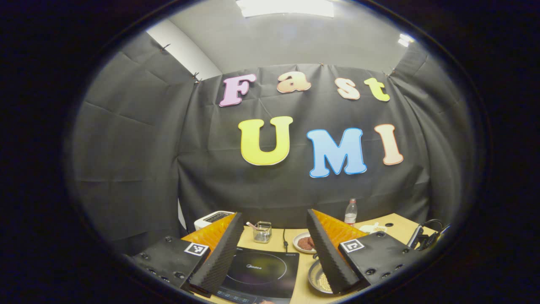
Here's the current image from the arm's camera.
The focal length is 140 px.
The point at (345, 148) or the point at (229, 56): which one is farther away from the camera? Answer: the point at (229, 56)
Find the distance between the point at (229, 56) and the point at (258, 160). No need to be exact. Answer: 240 centimeters
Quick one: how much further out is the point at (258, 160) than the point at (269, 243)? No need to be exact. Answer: 27 centimeters
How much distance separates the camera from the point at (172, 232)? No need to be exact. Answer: 60 centimeters
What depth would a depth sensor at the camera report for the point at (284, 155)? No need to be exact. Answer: 79 centimeters
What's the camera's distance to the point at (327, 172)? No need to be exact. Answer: 73 centimeters
